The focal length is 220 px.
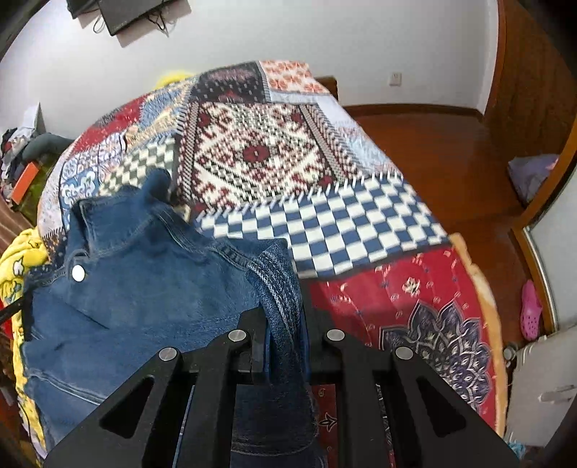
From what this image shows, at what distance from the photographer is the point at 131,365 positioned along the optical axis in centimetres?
11.8

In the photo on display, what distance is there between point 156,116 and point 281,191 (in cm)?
30.5

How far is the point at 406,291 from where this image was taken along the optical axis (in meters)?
0.135

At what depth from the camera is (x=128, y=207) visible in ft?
0.605

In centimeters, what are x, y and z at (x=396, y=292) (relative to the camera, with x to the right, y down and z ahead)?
(7.9, 3.7, 13.7)

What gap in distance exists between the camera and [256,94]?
34.2cm

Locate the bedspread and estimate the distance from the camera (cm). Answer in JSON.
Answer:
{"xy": [361, 223], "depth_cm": 18.5}

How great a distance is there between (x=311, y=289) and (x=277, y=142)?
0.215m

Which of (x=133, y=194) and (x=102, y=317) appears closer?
(x=102, y=317)

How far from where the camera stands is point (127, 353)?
4.85 inches

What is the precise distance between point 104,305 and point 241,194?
18.3cm

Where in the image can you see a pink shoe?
[532,317]

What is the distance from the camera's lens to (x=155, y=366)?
5.5cm

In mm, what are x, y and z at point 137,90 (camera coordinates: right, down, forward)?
(-783, -804, 804)

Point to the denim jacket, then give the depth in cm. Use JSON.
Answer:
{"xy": [144, 288], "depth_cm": 14.9}

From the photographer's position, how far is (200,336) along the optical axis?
0.126 m

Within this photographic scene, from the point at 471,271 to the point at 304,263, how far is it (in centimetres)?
15.1

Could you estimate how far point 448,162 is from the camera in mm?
848

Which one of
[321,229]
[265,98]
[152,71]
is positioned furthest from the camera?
[152,71]

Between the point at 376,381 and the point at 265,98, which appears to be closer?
the point at 376,381

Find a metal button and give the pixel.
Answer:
(78, 273)
